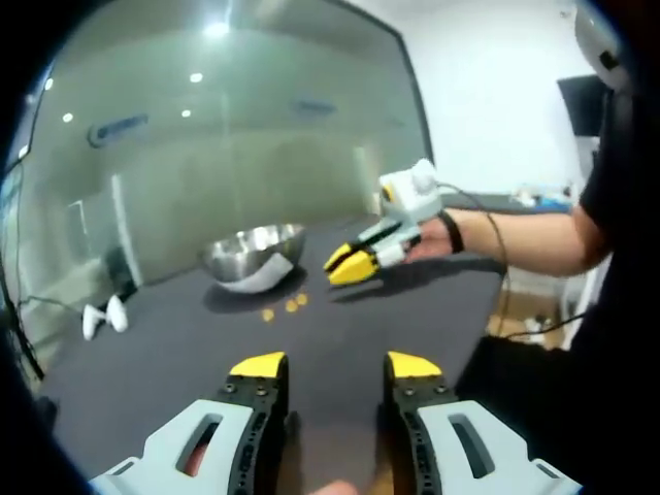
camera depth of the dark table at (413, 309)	247 mm
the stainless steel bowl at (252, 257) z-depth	285 mm
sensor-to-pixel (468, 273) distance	298 mm
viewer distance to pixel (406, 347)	189 mm
